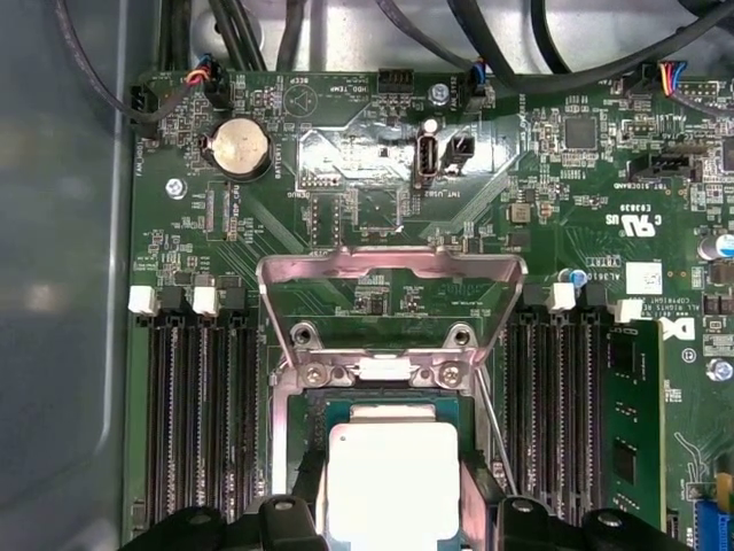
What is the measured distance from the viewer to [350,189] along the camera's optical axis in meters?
0.165

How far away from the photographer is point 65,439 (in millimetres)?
133

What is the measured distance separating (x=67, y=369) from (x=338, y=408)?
0.275 ft

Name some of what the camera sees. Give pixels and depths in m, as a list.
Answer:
- hinged load plate (390, 270): 0.164 m

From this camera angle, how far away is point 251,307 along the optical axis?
0.530 ft

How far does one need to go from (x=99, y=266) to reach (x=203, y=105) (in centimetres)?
6.8

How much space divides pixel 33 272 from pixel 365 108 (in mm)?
117

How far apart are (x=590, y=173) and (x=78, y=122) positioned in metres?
0.173

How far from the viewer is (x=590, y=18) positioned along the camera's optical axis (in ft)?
0.595

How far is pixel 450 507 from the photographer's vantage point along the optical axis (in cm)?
14.4

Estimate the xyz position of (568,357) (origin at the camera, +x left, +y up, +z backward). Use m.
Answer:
(-0.071, -0.027, -0.158)

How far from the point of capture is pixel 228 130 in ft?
0.524

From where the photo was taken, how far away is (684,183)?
166 millimetres

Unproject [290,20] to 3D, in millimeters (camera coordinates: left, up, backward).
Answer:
(30, 106, -183)

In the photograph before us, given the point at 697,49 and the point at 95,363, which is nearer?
the point at 95,363

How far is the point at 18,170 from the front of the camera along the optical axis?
4.50 inches

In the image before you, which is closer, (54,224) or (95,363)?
(54,224)

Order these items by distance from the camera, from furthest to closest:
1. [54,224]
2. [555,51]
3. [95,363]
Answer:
[555,51] > [95,363] > [54,224]
